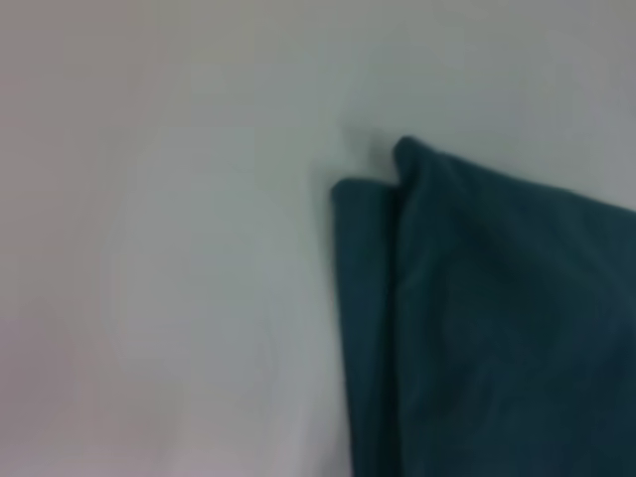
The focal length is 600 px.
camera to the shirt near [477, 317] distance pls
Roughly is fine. About 0.28 m.
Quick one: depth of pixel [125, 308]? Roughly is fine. About 0.22 m.
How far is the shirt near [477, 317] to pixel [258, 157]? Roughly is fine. About 0.12 m.
